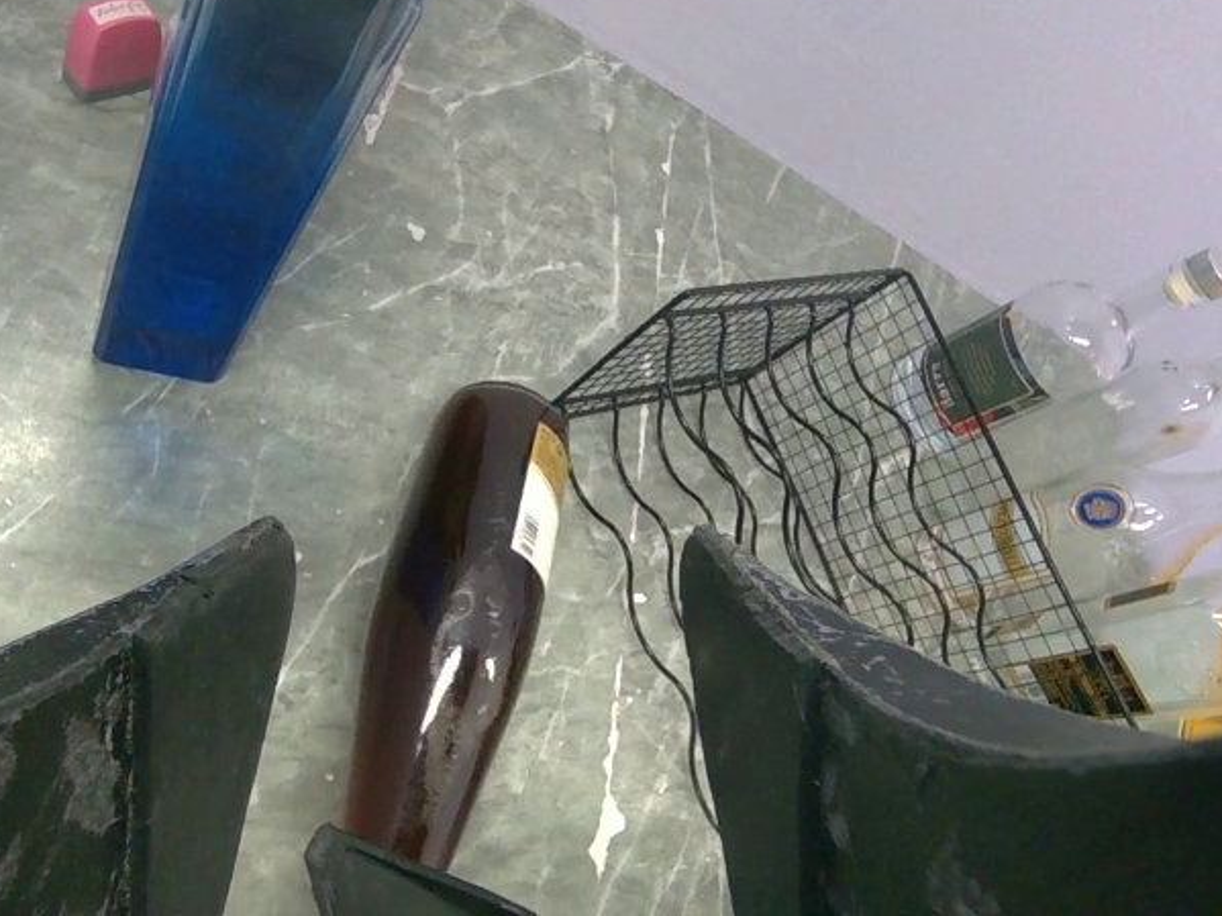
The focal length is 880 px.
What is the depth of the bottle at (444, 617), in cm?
36.5
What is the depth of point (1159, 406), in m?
0.574
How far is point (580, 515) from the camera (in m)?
0.522
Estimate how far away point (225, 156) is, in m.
0.287
